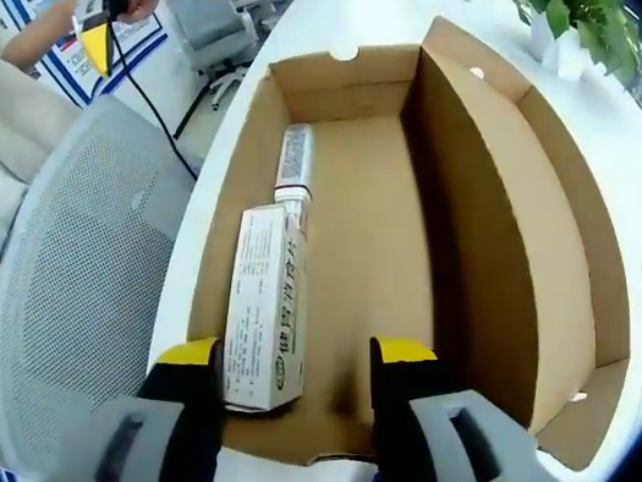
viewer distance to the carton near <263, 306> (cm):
12.7
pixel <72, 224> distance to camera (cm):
15.8
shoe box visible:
Y.
